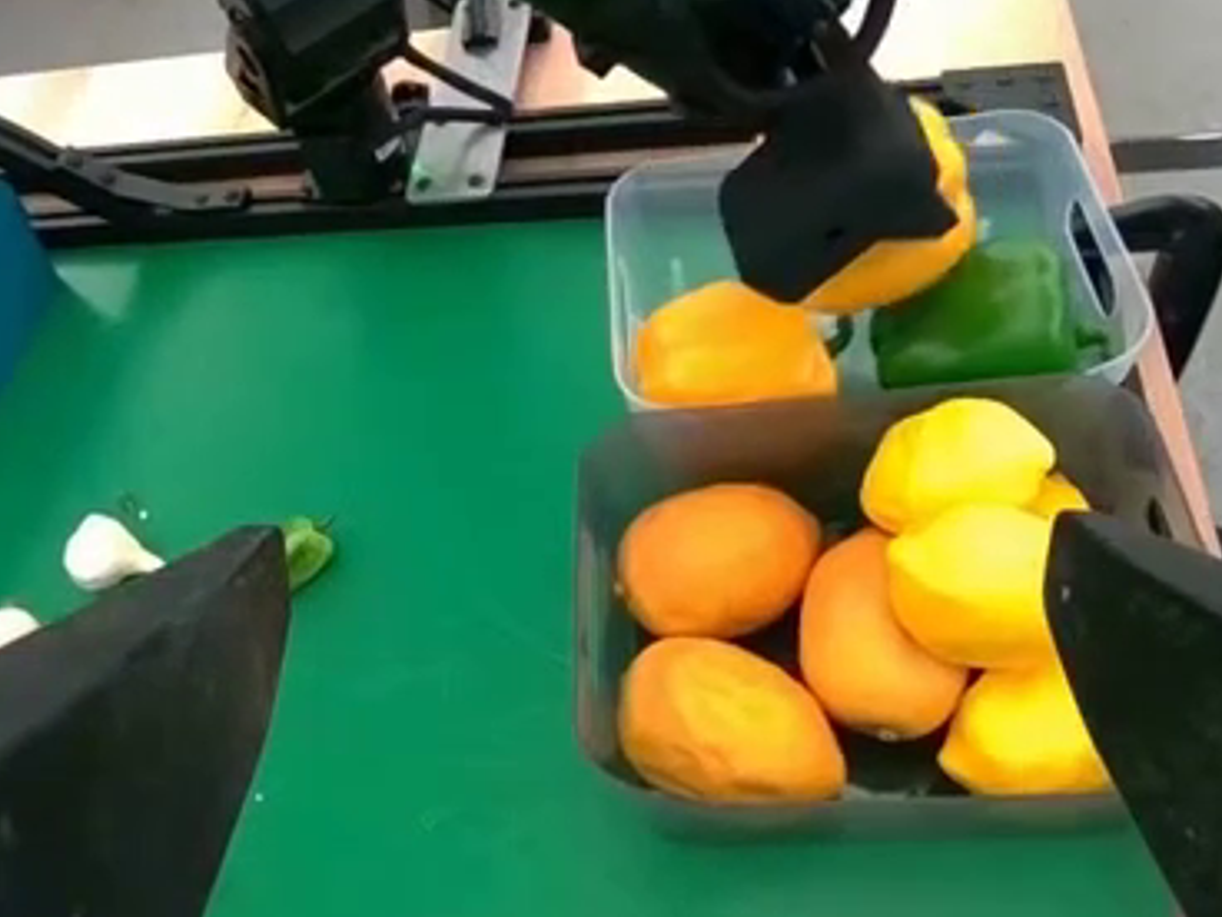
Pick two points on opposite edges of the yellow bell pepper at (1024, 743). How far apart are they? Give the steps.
Physical span: about 3.7 cm
Opposite edges: (1024, 672), (1024, 792)
Apparent span = 792 - 672 = 120 px
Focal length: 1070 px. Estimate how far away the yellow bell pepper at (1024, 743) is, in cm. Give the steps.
Distance from the camera = focal length * physical span / apparent span = 1070 * 3.7 / 120 = 33.0 cm
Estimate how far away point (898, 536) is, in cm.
37.6
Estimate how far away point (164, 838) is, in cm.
8.8
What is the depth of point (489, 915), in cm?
38.8
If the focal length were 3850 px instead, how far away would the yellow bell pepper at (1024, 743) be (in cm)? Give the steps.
Distance from the camera = focal length * physical span / apparent span = 3850 * 3.7 / 120 = 118.7 cm
